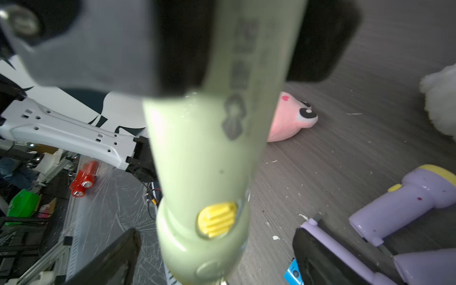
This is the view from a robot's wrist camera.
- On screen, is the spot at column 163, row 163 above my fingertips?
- Yes
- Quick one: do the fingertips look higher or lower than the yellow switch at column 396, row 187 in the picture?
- Lower
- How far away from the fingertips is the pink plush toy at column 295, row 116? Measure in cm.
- Approximately 25.7 cm
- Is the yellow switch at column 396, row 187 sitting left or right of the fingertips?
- Right
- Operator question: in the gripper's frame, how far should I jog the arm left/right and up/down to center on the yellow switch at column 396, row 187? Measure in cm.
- Right 23.6 cm; down 5.6 cm
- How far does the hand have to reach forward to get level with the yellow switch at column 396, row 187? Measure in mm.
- Approximately 106 mm
